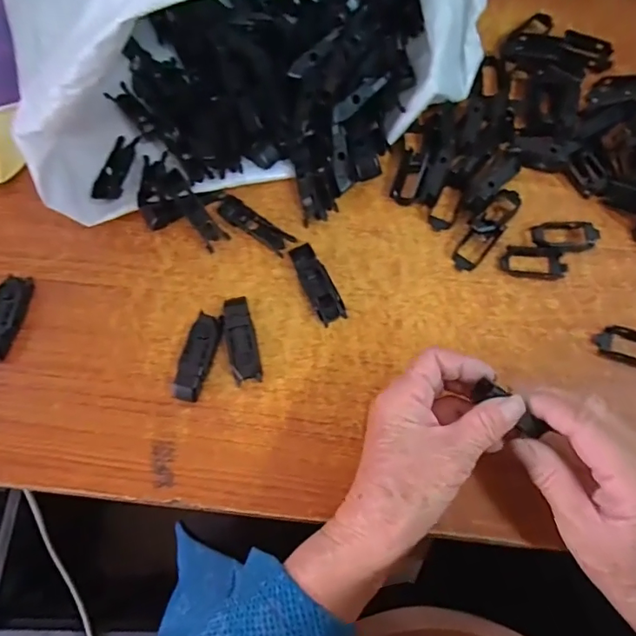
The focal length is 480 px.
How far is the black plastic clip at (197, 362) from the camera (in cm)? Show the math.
Opposite edges: (211, 315), (181, 400)
Real size ~ 6.8 cm
Size in the image = sqrt((211 - 181)**2 + (400 - 315)**2) = 90 px
Distance from the camera = focal length * real size / size in the image = 480 * 6.8 / 90 = 36.3 cm
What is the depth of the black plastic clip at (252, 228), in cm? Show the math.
Opposite edges: (218, 201), (286, 247)
Real size ~ 6.7 cm
Size in the image = sqrt((286 - 218)**2 + (247 - 201)**2) = 82 px
Distance from the camera = focal length * real size / size in the image = 480 * 6.7 / 82 = 39.2 cm
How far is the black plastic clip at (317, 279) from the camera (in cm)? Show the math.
Opposite edges: (297, 246), (335, 320)
Real size ~ 6.6 cm
Size in the image = sqrt((335 - 297)**2 + (320 - 246)**2) = 83 px
Distance from the camera = focal length * real size / size in the image = 480 * 6.6 / 83 = 38.2 cm
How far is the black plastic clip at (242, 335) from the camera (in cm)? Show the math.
Opposite edges: (232, 298), (249, 380)
Real size ~ 6.3 cm
Size in the image = sqrt((249 - 232)**2 + (380 - 298)**2) = 84 px
Distance from the camera = focal length * real size / size in the image = 480 * 6.3 / 84 = 36.0 cm
